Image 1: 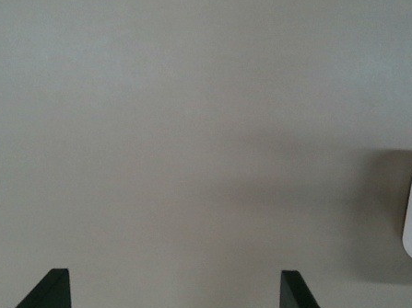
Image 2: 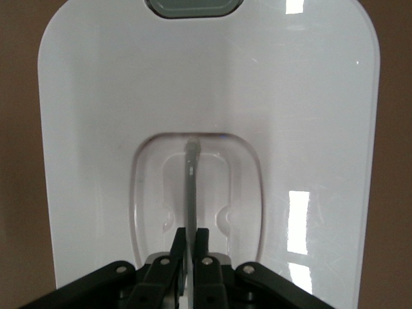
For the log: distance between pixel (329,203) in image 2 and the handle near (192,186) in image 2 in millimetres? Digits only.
101

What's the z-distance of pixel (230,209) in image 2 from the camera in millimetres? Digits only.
192

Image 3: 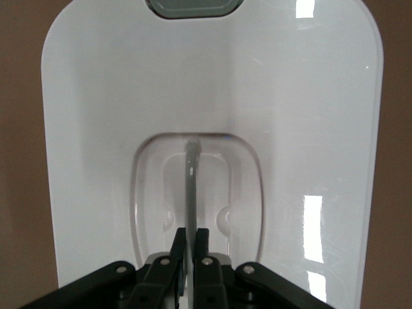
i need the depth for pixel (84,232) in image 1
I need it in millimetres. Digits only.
659

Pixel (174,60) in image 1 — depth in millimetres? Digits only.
609

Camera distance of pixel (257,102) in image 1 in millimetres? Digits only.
624

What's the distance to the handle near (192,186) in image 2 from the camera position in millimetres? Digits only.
176

